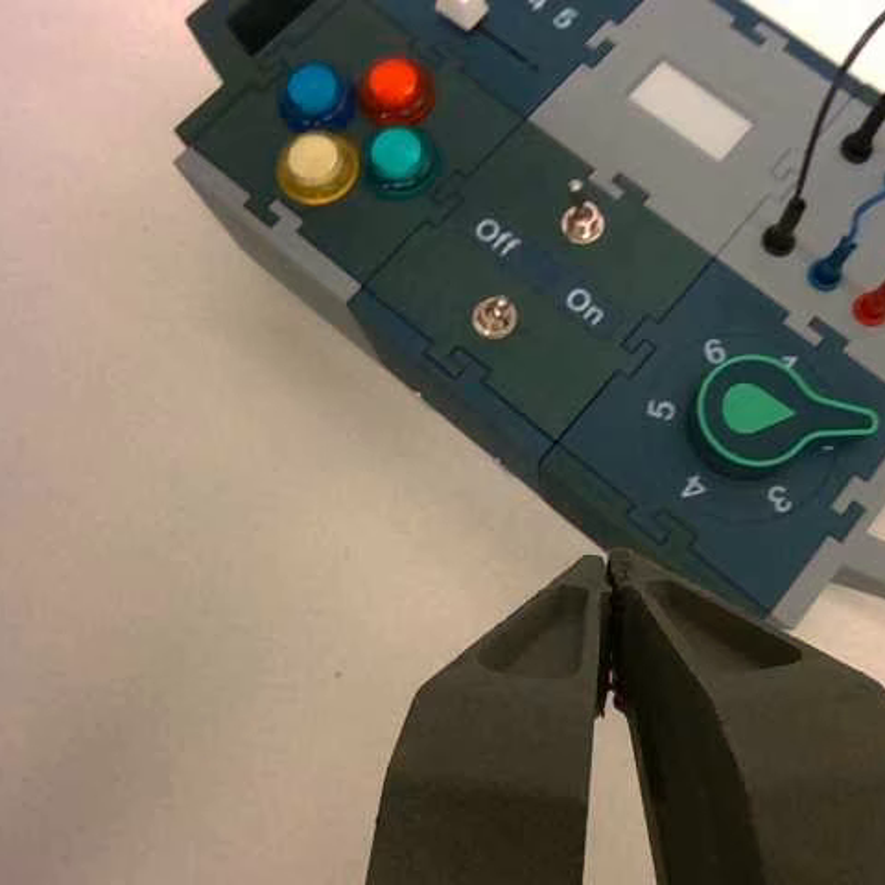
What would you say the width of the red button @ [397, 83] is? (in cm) About 2.9 cm
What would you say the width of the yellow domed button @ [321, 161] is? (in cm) About 3.3 cm
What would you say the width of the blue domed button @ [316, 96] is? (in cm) About 2.8 cm
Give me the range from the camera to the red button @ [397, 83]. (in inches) About 12.7 in
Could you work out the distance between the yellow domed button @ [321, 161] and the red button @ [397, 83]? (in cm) About 4.6 cm
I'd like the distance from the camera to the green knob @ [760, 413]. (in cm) About 27.7 cm
